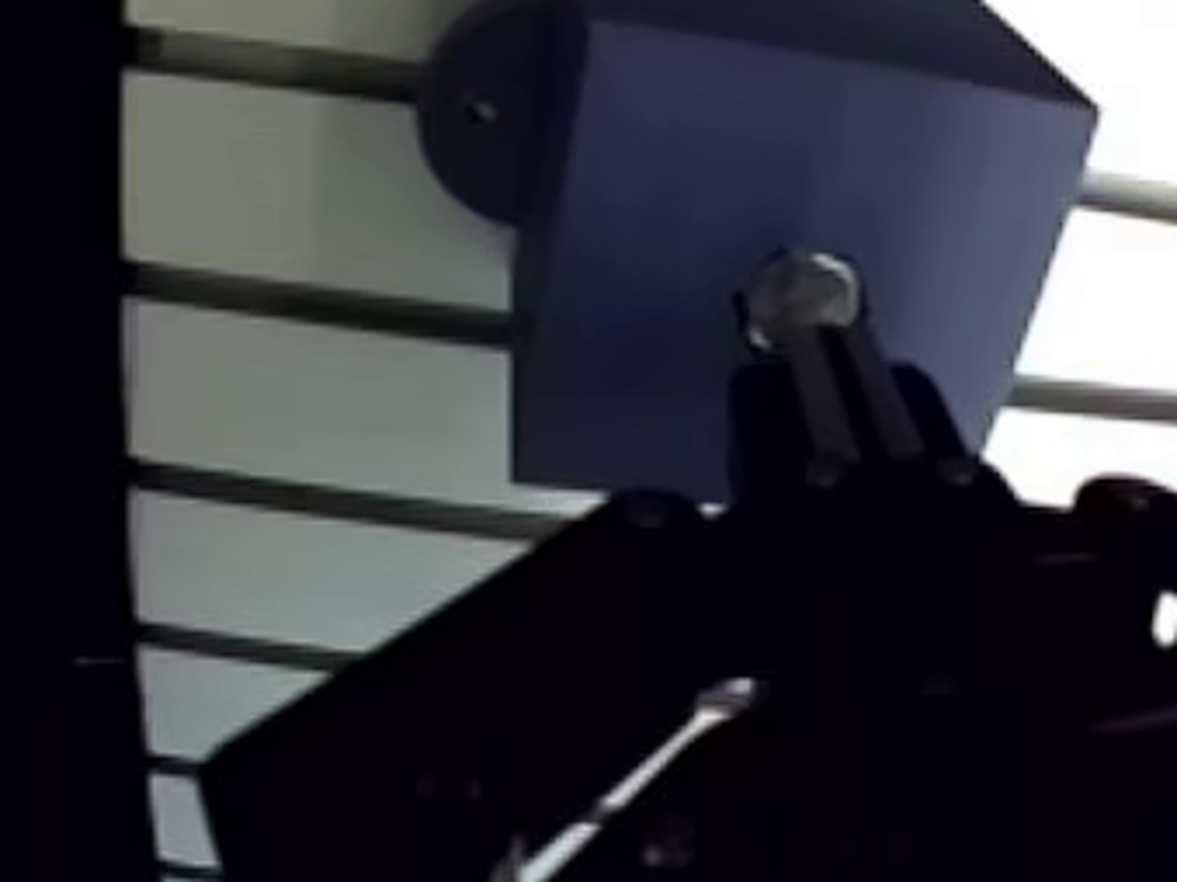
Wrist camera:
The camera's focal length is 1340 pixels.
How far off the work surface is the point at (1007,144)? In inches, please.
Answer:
2.8
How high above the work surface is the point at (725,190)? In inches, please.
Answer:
2.8
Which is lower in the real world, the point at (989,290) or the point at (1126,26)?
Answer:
point at (1126,26)
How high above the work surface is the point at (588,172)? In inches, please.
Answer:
2.8
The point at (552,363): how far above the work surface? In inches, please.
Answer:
2.8
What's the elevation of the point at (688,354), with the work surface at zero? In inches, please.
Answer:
2.8
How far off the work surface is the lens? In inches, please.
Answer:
9.4
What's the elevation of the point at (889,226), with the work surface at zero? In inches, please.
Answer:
2.8
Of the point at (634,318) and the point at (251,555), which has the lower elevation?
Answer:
point at (251,555)
